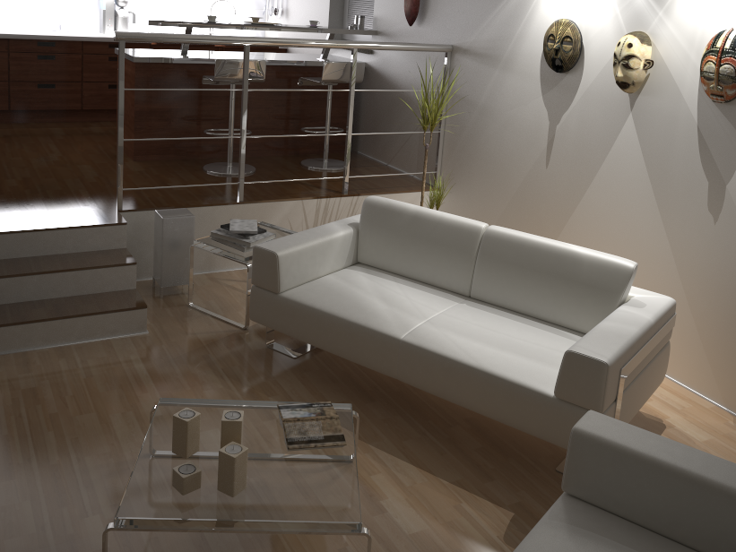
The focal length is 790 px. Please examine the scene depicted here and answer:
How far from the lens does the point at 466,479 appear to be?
3199mm

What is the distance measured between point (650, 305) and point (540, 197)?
1480 millimetres

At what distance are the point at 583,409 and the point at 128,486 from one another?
1598 mm

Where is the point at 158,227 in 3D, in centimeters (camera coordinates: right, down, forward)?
(-121, -28, 456)

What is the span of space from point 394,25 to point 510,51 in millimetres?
1462

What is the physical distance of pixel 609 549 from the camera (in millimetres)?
2248

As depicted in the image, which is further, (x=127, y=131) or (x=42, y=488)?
(x=127, y=131)

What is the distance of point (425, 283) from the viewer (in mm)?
4024

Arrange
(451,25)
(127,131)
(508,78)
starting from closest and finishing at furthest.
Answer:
1. (508,78)
2. (451,25)
3. (127,131)

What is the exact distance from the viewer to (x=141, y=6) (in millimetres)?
7626

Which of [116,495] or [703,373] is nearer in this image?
[116,495]

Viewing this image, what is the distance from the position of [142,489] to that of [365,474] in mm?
918

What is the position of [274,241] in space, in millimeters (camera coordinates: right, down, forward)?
(-460, -171, 3897)

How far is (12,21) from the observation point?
7.13m

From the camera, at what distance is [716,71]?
3.51 metres

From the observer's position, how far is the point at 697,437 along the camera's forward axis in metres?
3.62

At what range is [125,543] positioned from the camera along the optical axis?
2.74 meters

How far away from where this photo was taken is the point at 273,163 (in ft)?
20.1

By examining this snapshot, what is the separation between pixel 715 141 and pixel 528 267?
1.08 metres

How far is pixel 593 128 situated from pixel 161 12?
517 centimetres

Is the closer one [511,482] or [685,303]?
[511,482]

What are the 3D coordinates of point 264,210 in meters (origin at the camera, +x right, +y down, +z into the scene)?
(-0.68, -0.43, 5.10)

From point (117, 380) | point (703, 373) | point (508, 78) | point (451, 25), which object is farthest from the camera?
point (451, 25)
